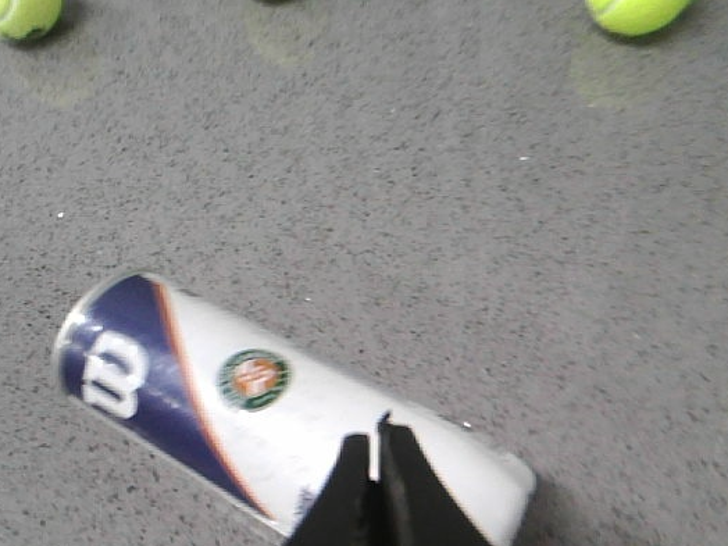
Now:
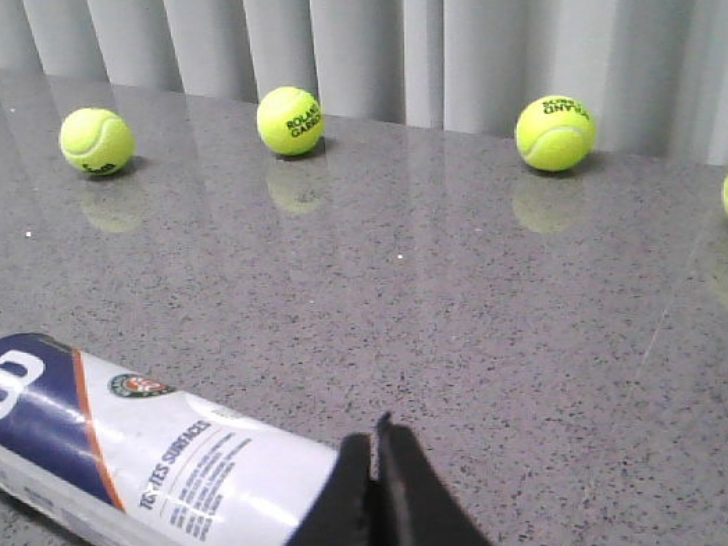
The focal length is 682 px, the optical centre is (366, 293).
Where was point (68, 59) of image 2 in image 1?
out of view
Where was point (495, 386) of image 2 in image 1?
[541, 465]
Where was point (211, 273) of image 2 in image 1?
[185, 238]
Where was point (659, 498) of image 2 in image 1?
out of view
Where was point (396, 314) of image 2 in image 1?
[418, 326]
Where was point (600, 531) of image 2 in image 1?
out of view
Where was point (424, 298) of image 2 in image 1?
[453, 294]
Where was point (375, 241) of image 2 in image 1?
[390, 178]
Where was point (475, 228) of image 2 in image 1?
[521, 154]
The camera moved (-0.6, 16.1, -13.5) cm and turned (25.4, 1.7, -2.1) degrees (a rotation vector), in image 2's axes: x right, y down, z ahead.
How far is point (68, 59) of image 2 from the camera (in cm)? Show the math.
Match in image 1: out of view, so can't triangulate
Estimated depth ≈ 103.7 cm
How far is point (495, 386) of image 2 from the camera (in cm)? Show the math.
Match in image 1: (541, 465)
Lens distortion: small
With the camera's turn undone = (541, 465) rotated by (-25.4, -1.7, 2.1) degrees = (547, 861)
Shift in y = 861 - 386 = 475 px
Pixels from centre = 861 - 293 = 568 px
Depth = (focal length · move down - pixels from centre · move ahead) / shift = (682 · 16.1 - 568 · (-13.5)) / 475 = (10980.2 - (-7668)) / 475 = 18648.2 / 475 = 39.3 cm
